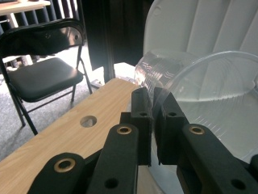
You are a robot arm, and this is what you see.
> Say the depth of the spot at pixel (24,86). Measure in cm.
94.4 centimetres from the camera.
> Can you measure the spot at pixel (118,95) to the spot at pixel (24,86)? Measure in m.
I get 0.612 metres.
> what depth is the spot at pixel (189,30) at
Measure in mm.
184 millimetres from the camera.
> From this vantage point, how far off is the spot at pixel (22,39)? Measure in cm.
I'd say 75.0 centimetres.
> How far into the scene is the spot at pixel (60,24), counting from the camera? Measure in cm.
Estimated at 79.4 centimetres.
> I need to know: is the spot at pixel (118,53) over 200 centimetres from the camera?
No.
